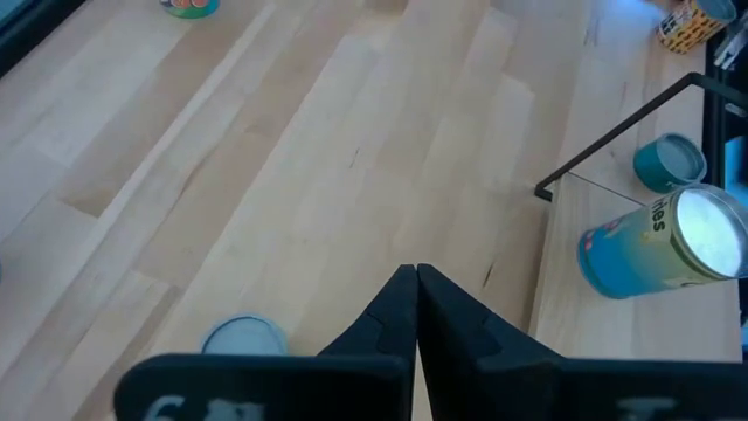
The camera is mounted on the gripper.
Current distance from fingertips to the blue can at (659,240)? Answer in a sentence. The distance separating the blue can at (659,240) from the fingertips is 9.8 inches.
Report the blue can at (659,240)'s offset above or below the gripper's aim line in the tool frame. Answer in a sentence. The TCP, moving up or down in the gripper frame to center on the blue can at (659,240), needs to go 2.1 inches down.
